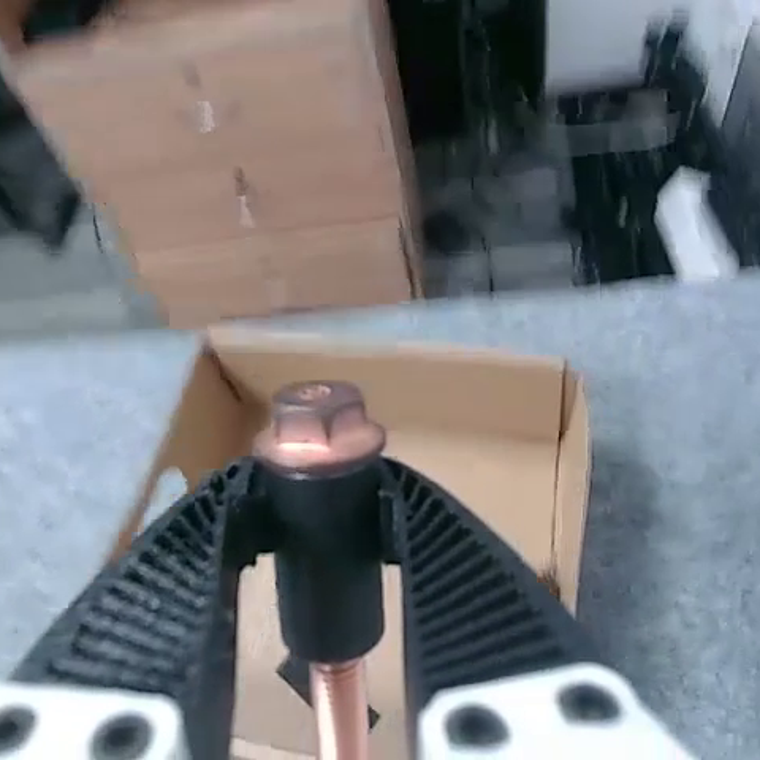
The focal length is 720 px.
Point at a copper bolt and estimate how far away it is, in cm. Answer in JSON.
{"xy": [338, 684], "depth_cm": 13.8}
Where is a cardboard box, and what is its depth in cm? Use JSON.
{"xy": [490, 423], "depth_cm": 35.4}
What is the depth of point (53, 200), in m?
1.775
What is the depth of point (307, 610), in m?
0.126
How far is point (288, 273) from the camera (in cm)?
122.2
